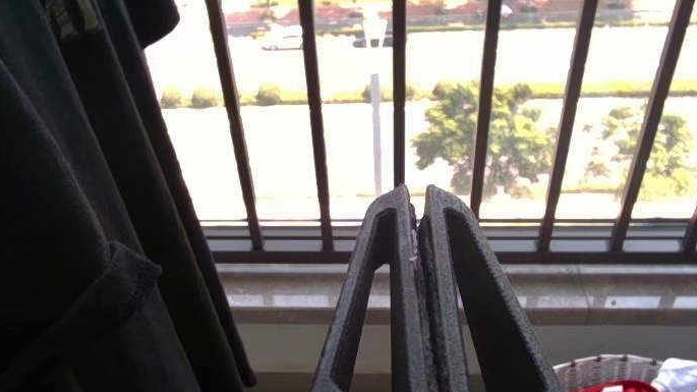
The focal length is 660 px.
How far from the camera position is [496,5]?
91.4cm

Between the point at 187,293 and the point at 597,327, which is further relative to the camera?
the point at 597,327

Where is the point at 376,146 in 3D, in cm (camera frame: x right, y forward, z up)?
(4.6, 109.0, 8.0)

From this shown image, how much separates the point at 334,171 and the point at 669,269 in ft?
2.074

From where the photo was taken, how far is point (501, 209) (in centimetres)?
117.9

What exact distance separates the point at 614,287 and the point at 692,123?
0.309m

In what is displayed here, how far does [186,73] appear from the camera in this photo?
1.020 meters

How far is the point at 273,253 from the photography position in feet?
3.912

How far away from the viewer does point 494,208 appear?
117.5 cm

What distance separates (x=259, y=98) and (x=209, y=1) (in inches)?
6.84

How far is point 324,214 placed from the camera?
114.9 cm

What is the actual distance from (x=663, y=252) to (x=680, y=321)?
123 mm

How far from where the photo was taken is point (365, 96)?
1033mm

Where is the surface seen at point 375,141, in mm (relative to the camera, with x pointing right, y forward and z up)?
(44, 1086, 88)

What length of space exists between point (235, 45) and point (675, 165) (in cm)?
74.1

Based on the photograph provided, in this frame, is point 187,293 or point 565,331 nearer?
point 187,293

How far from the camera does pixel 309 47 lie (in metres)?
0.958

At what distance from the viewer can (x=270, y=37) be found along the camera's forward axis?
0.970 metres

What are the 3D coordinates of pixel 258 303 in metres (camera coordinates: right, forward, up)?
(-0.160, 1.171, -0.193)

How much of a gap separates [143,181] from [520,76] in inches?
28.44
